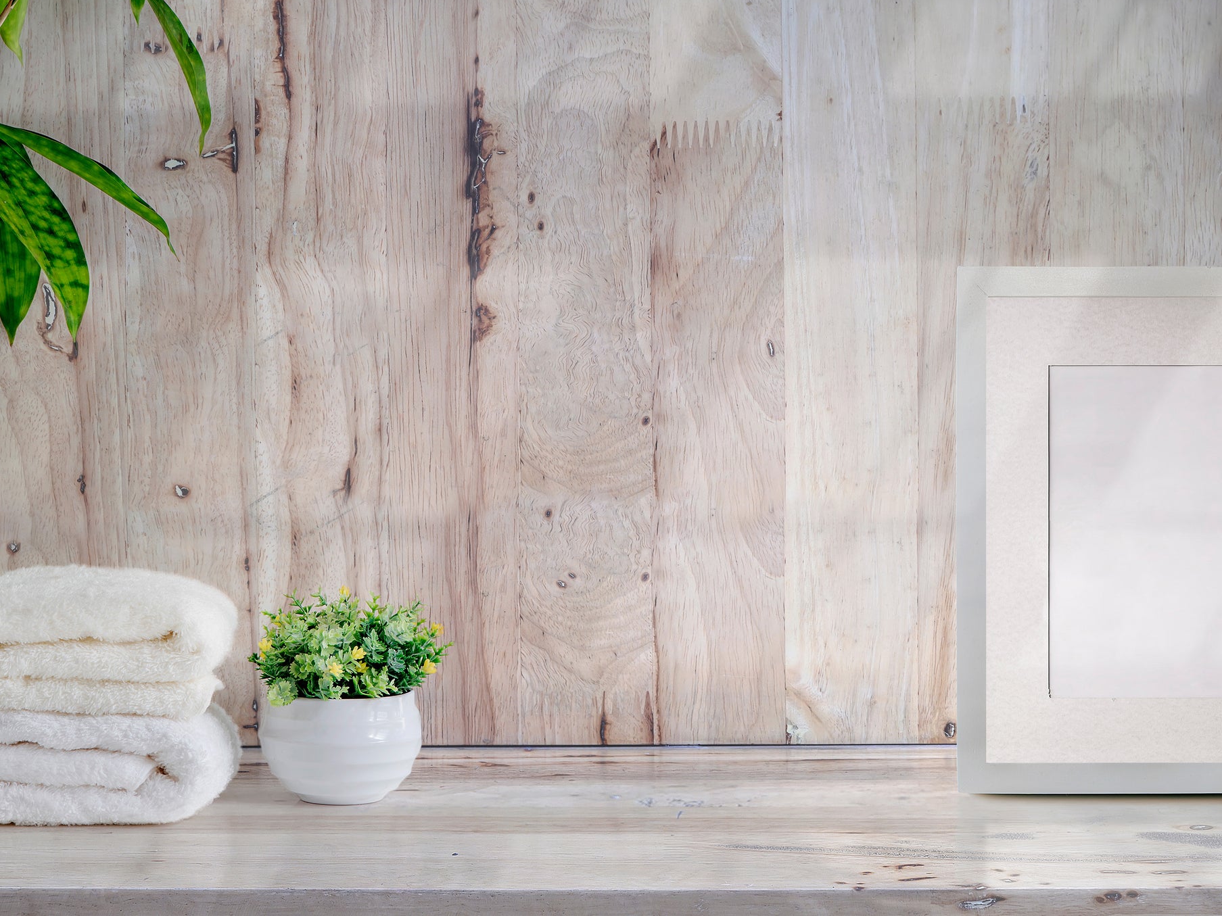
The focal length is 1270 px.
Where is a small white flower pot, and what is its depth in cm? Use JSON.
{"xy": [342, 745], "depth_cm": 77.0}
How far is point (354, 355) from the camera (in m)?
0.896
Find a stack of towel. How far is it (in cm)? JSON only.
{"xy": [84, 697], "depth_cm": 75.7}
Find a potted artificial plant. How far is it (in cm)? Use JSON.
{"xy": [345, 695], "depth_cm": 78.0}
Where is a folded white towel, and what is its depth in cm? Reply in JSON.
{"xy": [82, 765], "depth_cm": 75.4}
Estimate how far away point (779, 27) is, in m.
0.891
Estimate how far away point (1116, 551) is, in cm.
83.4
